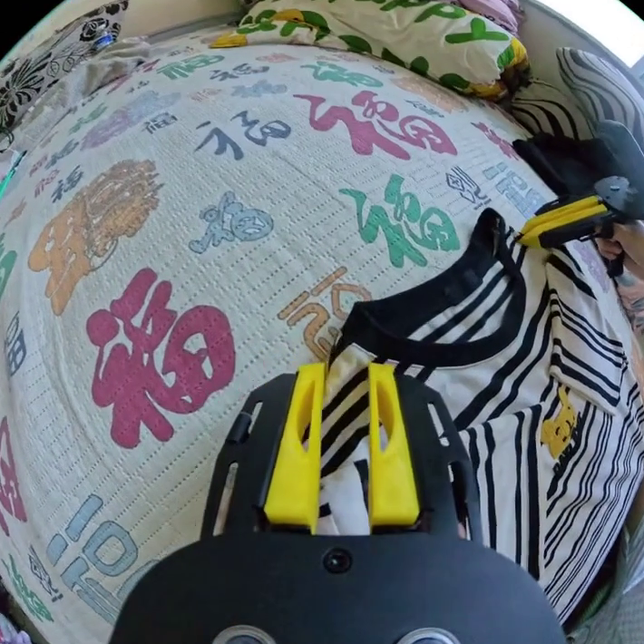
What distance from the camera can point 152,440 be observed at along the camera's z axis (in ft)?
0.464

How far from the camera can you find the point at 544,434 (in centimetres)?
16.5

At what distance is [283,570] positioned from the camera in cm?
3.7

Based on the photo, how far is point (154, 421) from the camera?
0.480ft

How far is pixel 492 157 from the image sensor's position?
32.3 cm

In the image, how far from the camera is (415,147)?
275mm

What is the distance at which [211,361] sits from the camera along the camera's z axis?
0.165 m

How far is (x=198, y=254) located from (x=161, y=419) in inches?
4.97

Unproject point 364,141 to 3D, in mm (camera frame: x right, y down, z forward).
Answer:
(44, -215, 262)

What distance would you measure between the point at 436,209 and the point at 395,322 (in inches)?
5.66

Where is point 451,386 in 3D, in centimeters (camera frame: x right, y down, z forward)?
(9.9, 4.8, 17.5)

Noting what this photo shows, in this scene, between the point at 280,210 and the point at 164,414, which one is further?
the point at 280,210

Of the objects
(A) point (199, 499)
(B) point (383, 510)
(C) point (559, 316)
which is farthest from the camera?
(C) point (559, 316)

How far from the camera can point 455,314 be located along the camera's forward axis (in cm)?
18.8

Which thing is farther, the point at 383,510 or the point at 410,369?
the point at 410,369

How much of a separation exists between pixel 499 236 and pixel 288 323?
230 millimetres

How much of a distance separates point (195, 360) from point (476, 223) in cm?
29.7

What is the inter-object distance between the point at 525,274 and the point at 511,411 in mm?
153

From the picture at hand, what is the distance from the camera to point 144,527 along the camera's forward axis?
0.384 feet

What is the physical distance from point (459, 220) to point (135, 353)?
12.38 inches

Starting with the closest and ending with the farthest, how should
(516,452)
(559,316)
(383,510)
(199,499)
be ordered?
(383,510) → (199,499) → (516,452) → (559,316)

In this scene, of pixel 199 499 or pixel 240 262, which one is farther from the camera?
pixel 240 262

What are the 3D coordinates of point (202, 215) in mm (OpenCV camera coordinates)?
(-104, -95, 204)
